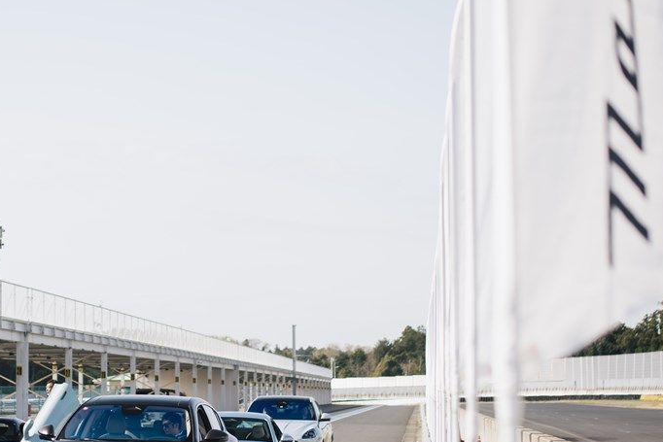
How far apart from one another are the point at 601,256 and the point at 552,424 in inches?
1782

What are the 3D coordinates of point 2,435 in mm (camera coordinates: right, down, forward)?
(-5371, 3523, 18993)

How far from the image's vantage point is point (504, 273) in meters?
2.41

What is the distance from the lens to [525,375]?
2742mm

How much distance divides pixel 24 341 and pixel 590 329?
4217cm

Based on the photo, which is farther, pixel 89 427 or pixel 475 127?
pixel 89 427

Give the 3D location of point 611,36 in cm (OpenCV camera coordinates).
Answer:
(48, -32, 214)

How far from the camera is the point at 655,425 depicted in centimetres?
4425

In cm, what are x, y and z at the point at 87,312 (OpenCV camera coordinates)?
(-1029, 386, 4953)

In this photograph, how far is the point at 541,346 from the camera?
2.35 metres

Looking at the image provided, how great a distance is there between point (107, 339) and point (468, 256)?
4867 centimetres

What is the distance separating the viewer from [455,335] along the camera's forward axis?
242 inches

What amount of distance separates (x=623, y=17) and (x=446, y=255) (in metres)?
4.60

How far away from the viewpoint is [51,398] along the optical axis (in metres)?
21.9

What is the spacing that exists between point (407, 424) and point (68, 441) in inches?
1815

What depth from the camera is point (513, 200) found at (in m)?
2.34

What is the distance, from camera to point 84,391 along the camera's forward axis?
177 ft

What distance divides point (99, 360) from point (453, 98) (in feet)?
186

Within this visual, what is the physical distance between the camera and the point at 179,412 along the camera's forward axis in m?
13.1
